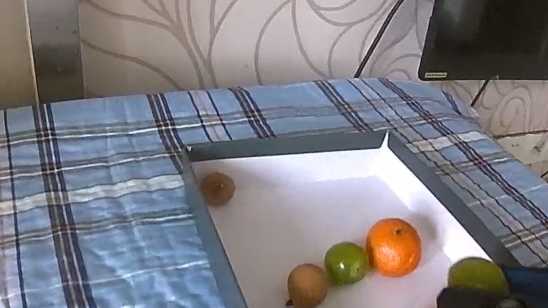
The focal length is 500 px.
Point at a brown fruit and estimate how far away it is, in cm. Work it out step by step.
Pixel: (306, 285)
Edge pixels: (287, 286), (328, 286)
Apparent size = 328 - 287 = 41 px
Physical size ≈ 2.4 cm
Depth = focal length × physical size / apparent size = 500 × 2.4 / 41 = 29.3 cm
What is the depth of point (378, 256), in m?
0.29
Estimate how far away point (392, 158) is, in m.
0.38
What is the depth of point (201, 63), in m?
0.61
